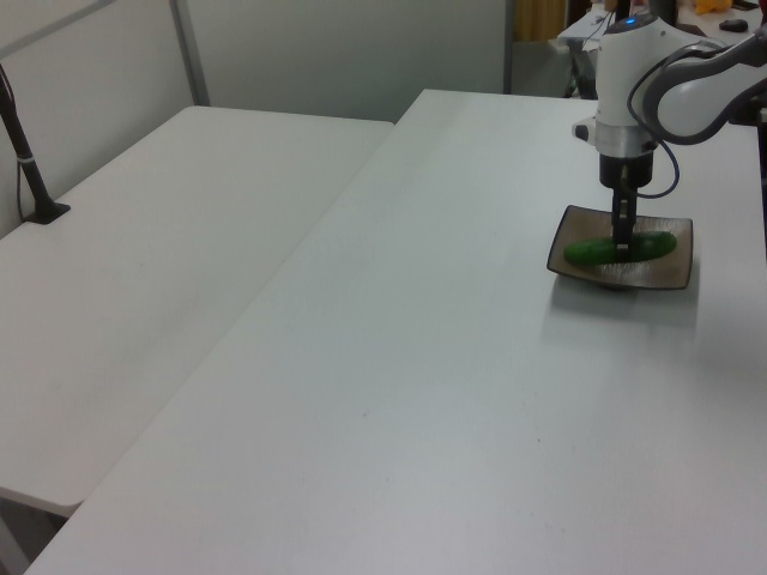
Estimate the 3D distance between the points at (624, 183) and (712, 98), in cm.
21.3
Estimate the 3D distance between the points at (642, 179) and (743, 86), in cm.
22.5
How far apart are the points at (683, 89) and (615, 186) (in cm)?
21.7
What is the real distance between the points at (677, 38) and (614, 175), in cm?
20.2
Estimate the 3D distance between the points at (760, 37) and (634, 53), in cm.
16.3
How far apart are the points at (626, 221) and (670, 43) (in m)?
0.247
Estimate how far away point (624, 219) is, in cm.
105.9
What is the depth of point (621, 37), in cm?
95.2
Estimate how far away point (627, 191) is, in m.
1.065
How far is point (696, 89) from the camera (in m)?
0.865
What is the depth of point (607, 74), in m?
0.985
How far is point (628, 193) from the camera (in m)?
1.066
